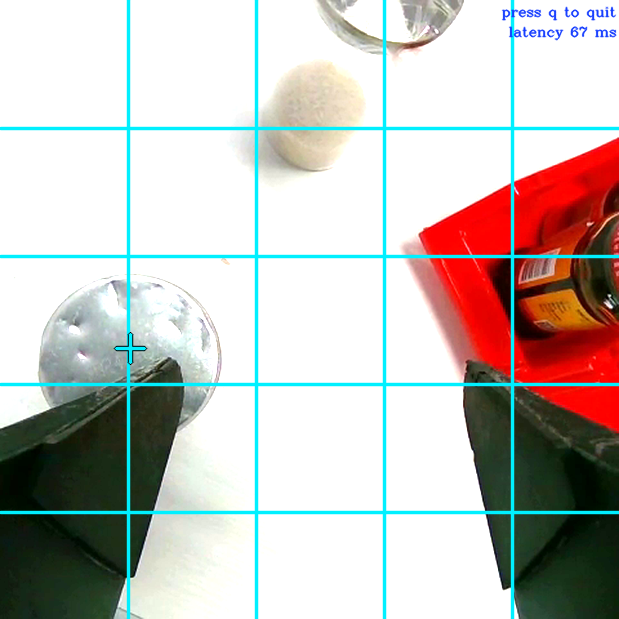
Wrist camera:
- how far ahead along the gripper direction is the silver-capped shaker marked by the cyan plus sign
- 1.3 cm
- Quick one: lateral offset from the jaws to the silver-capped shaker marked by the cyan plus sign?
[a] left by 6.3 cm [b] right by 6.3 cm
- [a]
